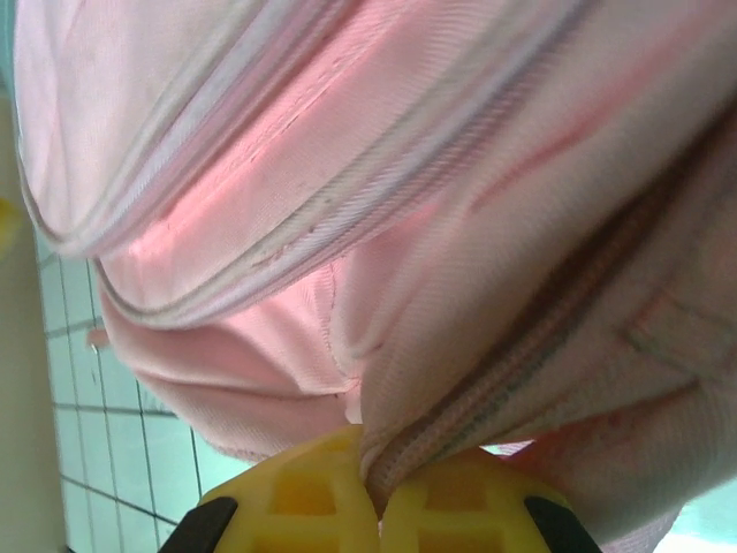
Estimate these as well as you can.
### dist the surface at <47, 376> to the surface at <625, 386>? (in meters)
My estimate is 0.804 meters.

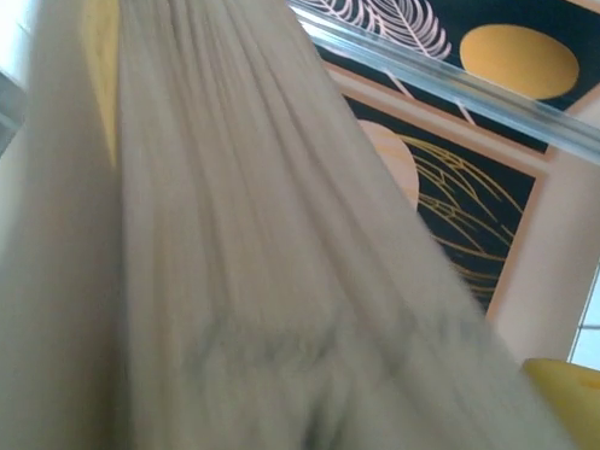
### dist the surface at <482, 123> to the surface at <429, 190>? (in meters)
My estimate is 0.153 meters.

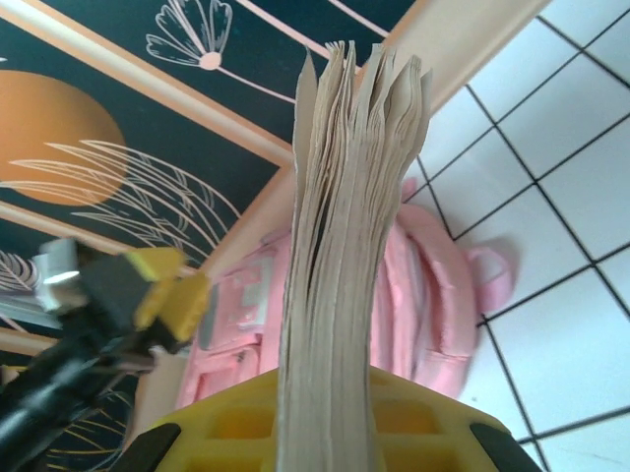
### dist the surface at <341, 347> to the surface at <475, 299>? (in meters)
My estimate is 0.343 meters.

